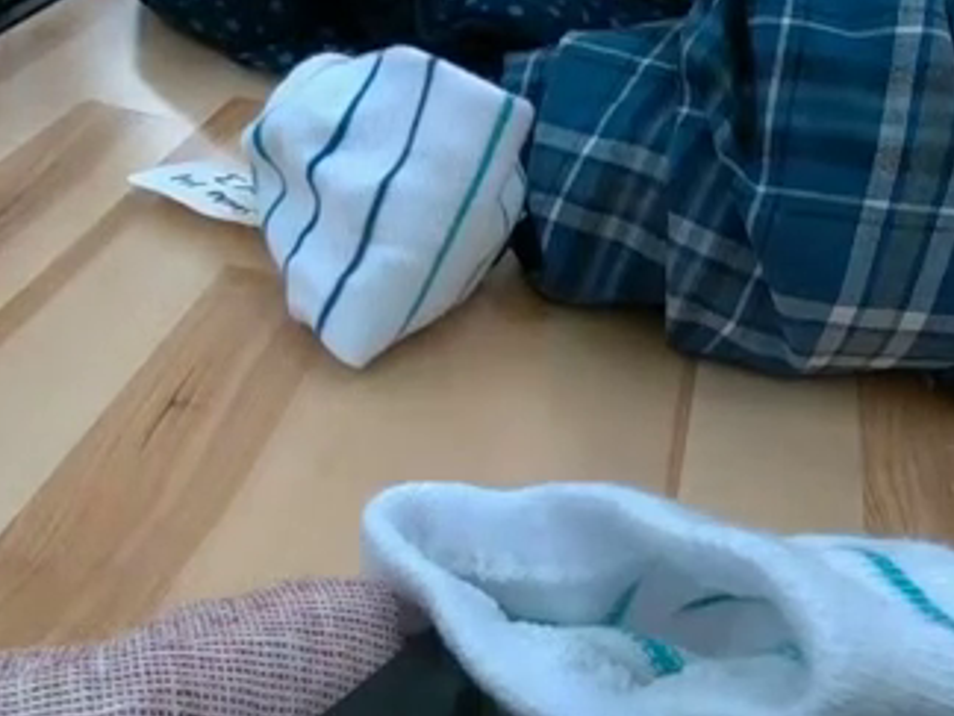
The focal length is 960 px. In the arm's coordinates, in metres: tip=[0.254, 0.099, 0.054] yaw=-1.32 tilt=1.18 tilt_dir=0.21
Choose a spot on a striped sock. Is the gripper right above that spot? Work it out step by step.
Striped sock: at (796, 640)
Spot straight below the gripper: (604, 660)
Error right in the picture ~ 0.009 m
Error up in the picture ~ -0.021 m (as if seen from straight overhead; perspective puts the point's pixel above the landing spot)
Picture right, in the arm's axes = (cos(yaw), sin(yaw)) = (cos(-1.32), sin(-1.32)) = (0.248, -0.969)
Picture up, in the arm's axes = (-sin(yaw), cos(yaw)) = (0.969, 0.248)
Move = error right * picture right + error up * picture up = 0.009 * (0.248, -0.969) + (-0.021) * (0.969, 0.248) = (-0.018, -0.014) m
New position = tip + move = (0.254, 0.099) + (-0.018, -0.014) = (0.236, 0.085) m
Length of the move = sqrt((-0.018)**2 + (-0.014)**2) = 0.023 m
Lined up (within 0.02 m)? 0.023 >= 0.02, so no
